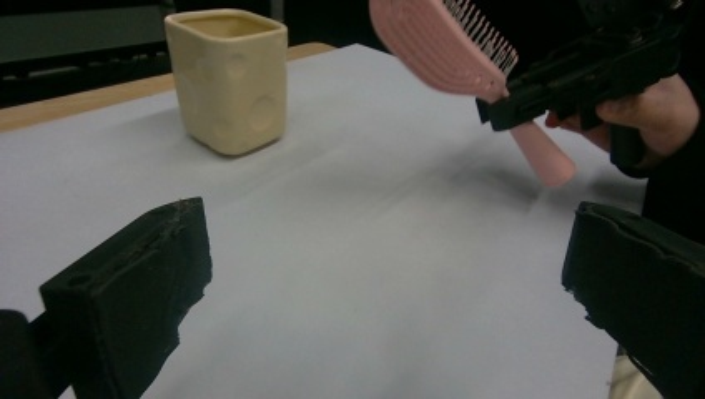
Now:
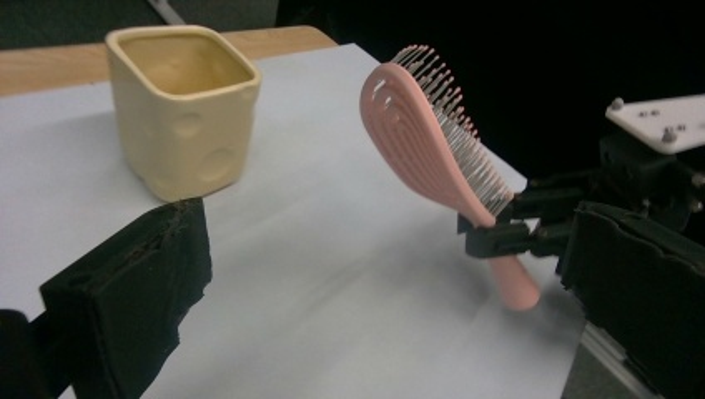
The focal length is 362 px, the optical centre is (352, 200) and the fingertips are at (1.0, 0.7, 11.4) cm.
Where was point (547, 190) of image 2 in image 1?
[550, 63]
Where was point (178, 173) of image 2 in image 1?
[233, 118]
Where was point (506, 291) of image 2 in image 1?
[538, 165]
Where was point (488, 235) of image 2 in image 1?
[506, 101]
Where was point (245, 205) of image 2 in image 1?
[291, 154]
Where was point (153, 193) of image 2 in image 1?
[214, 149]
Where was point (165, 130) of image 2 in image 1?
[218, 73]
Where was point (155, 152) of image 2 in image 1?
[213, 100]
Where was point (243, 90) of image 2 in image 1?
[275, 35]
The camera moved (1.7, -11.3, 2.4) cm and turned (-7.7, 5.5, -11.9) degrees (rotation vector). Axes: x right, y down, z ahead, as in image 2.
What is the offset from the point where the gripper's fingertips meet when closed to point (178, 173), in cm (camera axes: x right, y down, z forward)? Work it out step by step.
Same point in image 1: (233, 118)
Lens distortion: small
Without the rotation = (233, 118) rotated by (7.7, -5.5, 11.9) degrees = (213, 32)
Shift in y = 32 - 173 = -141 px
Pixels from centre = 32 - 200 = -168 px
Depth = (focal length × move down - pixels from centre × move ahead) / shift = (362 × (-11.3) - (-168) × 2.4) / (-141) = (-4090.6 - (-403.2)) / (-141) = -3687.4 / (-141) = 26.2 cm
Right of the camera = (x - centre x) × depth / focal length = (178 - 352) × 26.2 / 362 = -12.6 cm
Down from the camera = (y - centre y) × depth / focal length = (173 - 200) × 26.2 / 362 = -2.0 cm
From the fingertips = (right, down, depth) - fingertips = (-12.6, -2.0, 26.2) - (1.0, 0.7, 11.4) = (-13.6, -2.7, 14.8) cm
Is that point where the fingertips would close? no
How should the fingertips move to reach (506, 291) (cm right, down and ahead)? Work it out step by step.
Same point in image 1: (538, 165)
Lens distortion: small
Without the rotation = (538, 165) rotated by (7.7, -5.5, 11.9) degrees = (507, 153)
Shift in y = 153 - 291 = -138 px
Pixels from centre = 153 - 200 = -47 px
Depth = (focal length × move down - pixels from centre × move ahead) / shift = (362 × (-11.3) - (-47) × 2.4) / (-138) = (-4090.6 - (-112.8)) / (-138) = -3977.8 / (-138) = 28.8 cm
Right of the camera = (x - centre x) × depth / focal length = (506 - 352) × 28.8 / 362 = 12.3 cm
Down from the camera = (y - centre y) × depth / focal length = (291 - 200) × 28.8 / 362 = 7.2 cm
From the fingertips = (right, down, depth) - fingertips = (12.3, 7.2, 28.8) - (1.0, 0.7, 11.4) = (11.3, 6.5, 17.4) cm
Is that point where the fingertips would close? no
